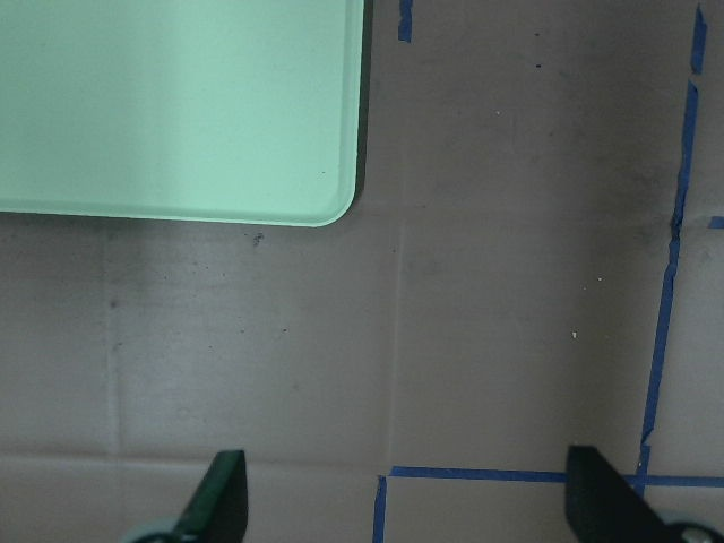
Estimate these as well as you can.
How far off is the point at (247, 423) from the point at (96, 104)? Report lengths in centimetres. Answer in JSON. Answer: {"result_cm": 29.3}
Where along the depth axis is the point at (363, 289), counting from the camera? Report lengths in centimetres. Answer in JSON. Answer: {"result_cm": 44.6}
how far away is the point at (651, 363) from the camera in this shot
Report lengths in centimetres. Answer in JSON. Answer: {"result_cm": 45.9}
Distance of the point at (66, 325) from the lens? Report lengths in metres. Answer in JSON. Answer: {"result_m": 0.450}
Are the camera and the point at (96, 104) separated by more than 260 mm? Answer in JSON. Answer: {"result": true}
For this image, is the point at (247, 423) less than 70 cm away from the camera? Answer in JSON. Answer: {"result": true}
